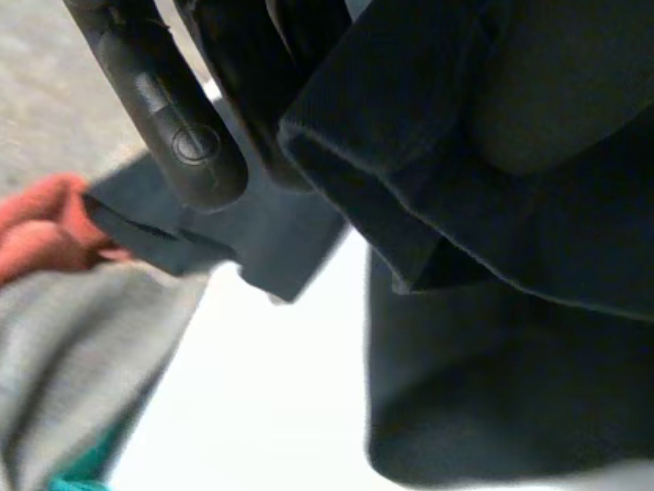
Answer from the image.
point 118,468 observed depth: 30.0 centimeters
camera-to-point 223,281 distance: 33.7 centimeters
distance from camera to point 116,342: 34.7 centimeters
camera range to point 65,275: 37.1 centimeters
point 113,469 depth from viewpoint: 30.1 centimeters
